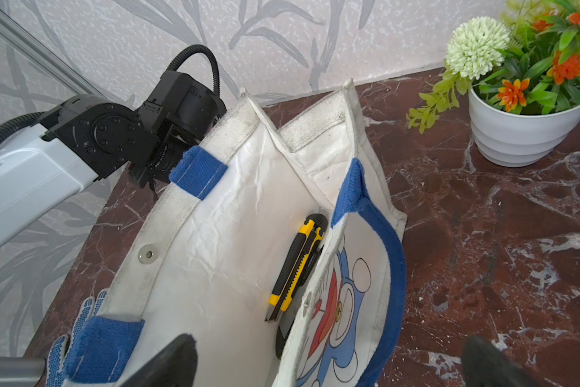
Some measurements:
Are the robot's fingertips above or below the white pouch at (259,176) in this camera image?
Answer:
The robot's fingertips appear below the white pouch at (259,176) in the camera image.
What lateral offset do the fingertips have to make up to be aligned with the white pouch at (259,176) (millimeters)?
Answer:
Close to 76mm left.
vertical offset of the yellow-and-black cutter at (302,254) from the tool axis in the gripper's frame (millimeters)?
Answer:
The gripper should go 162mm down.
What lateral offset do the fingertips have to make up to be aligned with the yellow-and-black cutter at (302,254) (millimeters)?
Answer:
Close to 38mm left.
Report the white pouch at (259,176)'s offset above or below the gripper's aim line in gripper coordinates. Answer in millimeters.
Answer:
You'd move 30mm down.
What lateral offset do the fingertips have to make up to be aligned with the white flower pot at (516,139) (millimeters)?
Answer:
Close to 221mm right.
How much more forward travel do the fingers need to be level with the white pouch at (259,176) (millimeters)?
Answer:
It's 211mm.
